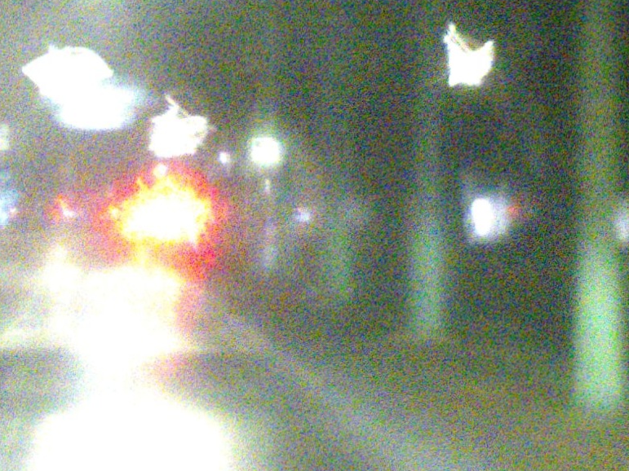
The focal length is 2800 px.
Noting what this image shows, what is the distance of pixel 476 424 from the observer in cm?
1794

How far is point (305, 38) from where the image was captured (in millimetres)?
49192

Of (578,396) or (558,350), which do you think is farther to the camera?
(558,350)

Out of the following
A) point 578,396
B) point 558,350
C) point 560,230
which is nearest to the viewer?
point 578,396

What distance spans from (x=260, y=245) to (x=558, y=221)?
69.0 ft

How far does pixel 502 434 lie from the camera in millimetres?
17142

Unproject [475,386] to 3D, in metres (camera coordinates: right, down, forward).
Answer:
(1.26, 1.18, 22.07)

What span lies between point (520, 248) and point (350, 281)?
22429 millimetres

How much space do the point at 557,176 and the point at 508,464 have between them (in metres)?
47.5

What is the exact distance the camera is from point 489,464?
49.7 feet

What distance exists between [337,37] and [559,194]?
21.0 metres

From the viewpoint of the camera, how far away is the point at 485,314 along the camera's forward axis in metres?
28.0

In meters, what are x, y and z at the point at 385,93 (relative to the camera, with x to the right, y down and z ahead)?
(1.09, -2.17, 42.99)

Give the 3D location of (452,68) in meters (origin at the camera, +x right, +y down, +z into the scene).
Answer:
(1.38, -1.67, 28.14)

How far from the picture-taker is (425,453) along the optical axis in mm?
16477

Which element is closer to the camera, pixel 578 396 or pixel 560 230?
pixel 578 396

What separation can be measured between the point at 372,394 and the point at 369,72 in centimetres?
1727

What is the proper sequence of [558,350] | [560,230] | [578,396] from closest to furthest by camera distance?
[578,396]
[558,350]
[560,230]

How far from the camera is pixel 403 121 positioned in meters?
42.9

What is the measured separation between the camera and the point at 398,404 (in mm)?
20205

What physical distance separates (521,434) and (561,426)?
95 centimetres

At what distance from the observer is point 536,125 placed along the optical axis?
2627 inches
